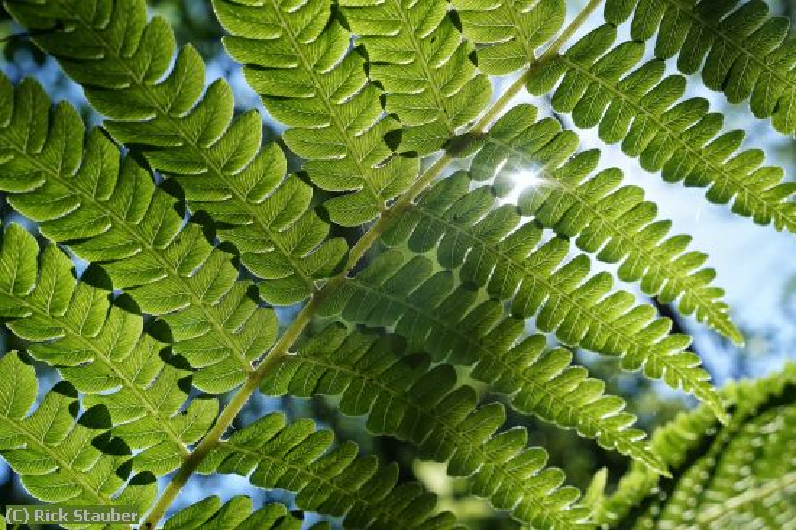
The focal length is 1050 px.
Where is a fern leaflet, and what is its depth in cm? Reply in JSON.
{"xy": [544, 283], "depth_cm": 26.0}
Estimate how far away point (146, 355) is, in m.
0.233
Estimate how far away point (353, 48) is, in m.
0.228
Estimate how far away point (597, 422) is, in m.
0.261
